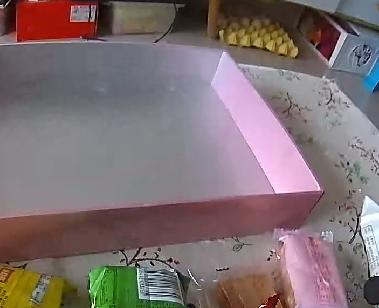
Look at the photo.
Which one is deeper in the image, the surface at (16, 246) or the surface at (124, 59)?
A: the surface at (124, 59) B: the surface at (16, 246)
A: the surface at (124, 59)
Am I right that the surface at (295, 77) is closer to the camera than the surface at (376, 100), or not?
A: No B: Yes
B: Yes
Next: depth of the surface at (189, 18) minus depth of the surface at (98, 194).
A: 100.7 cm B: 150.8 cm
A: 100.7 cm
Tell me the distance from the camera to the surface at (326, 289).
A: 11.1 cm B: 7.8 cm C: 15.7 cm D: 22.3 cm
D: 22.3 cm
